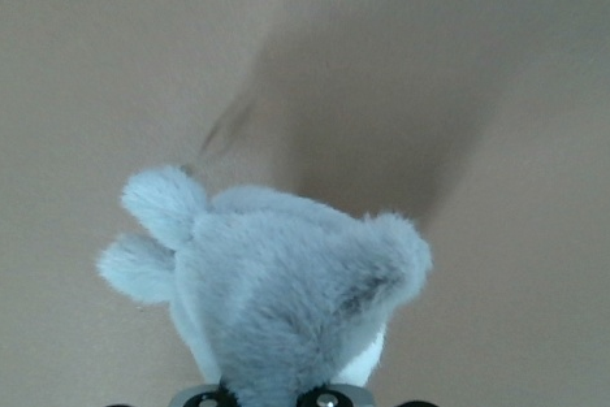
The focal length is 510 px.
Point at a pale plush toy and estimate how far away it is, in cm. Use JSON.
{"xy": [281, 286], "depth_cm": 13.6}
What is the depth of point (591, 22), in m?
0.195
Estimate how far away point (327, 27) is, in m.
0.205
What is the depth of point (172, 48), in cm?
21.4
